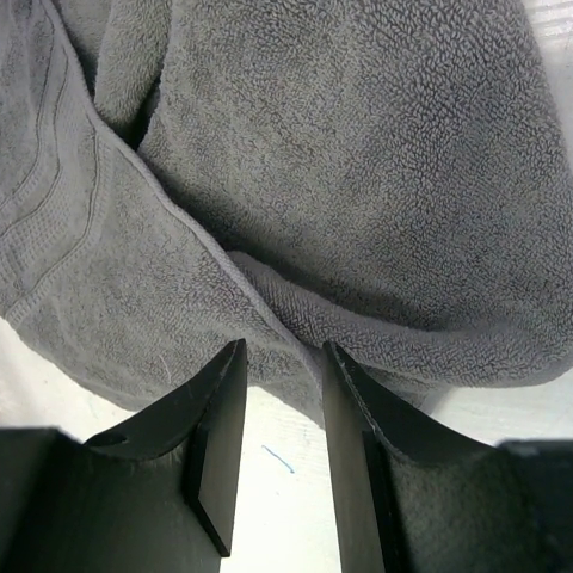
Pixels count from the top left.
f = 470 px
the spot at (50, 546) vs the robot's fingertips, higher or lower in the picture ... Lower.
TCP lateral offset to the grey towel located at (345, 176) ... 2.0 centimeters to the right.
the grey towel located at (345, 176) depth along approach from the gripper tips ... 4.4 centimeters.
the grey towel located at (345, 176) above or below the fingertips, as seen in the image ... Above.
